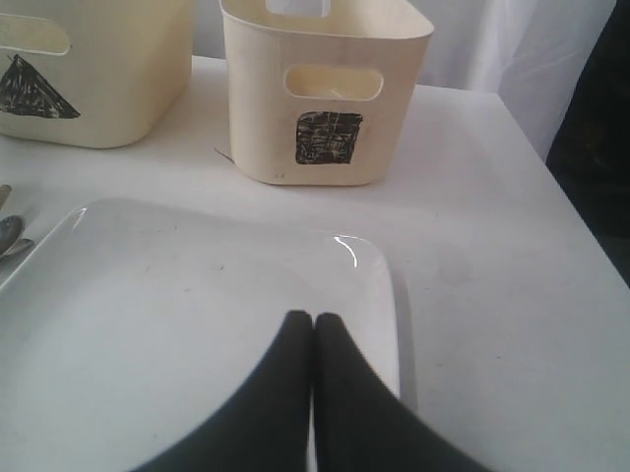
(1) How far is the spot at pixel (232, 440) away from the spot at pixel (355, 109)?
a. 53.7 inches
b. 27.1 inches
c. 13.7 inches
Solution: c.
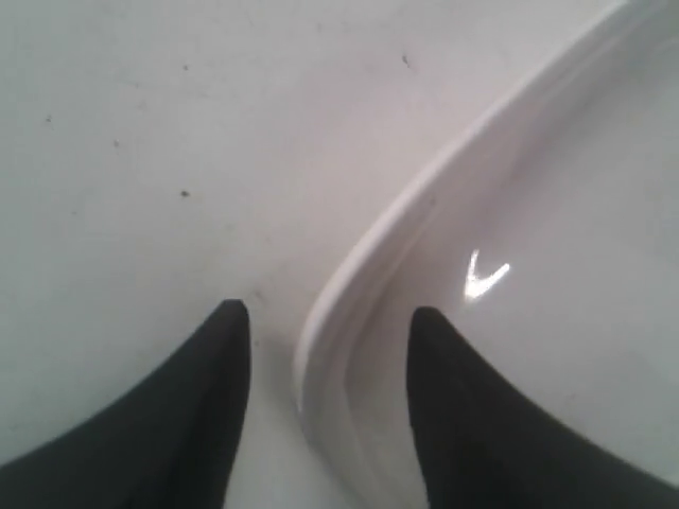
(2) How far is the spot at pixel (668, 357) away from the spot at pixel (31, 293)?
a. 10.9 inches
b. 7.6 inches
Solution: b.
